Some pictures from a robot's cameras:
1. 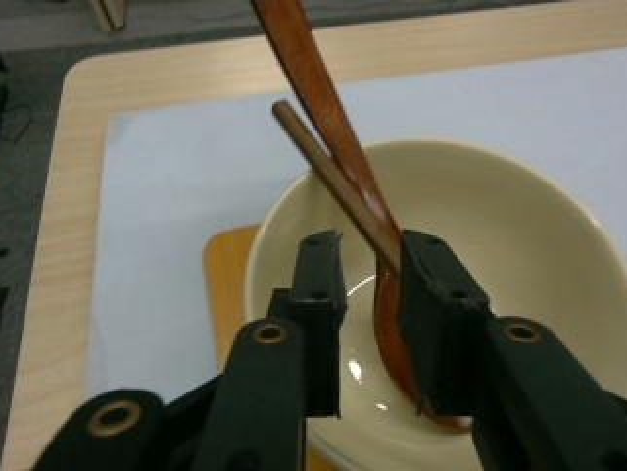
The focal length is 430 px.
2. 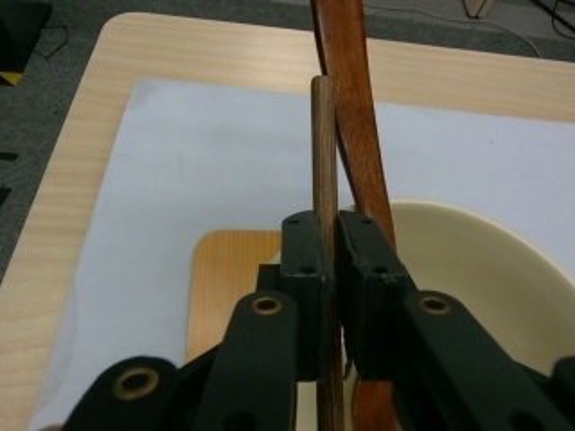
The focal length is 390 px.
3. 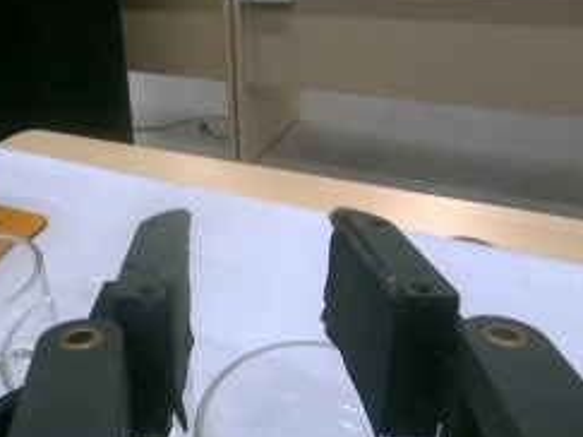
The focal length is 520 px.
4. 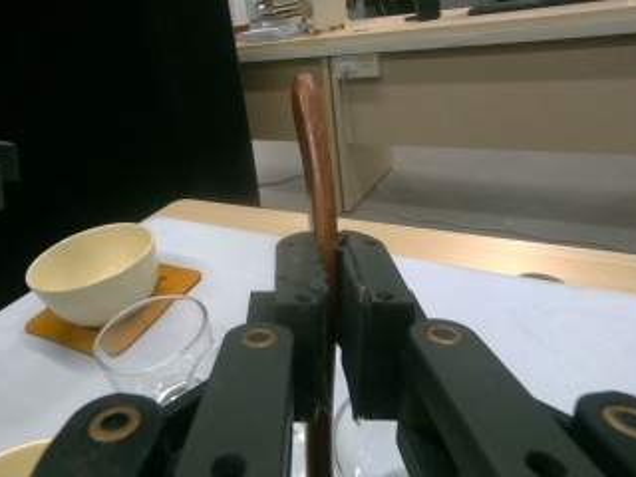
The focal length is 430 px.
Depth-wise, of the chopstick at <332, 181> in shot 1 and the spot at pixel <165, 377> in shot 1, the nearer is the chopstick at <332, 181> in shot 1.
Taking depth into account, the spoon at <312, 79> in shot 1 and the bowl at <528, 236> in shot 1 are 10cm apart.
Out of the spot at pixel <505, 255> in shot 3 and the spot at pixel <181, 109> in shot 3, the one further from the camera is the spot at pixel <181, 109> in shot 3.
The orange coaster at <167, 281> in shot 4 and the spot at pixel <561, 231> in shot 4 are 164cm apart.
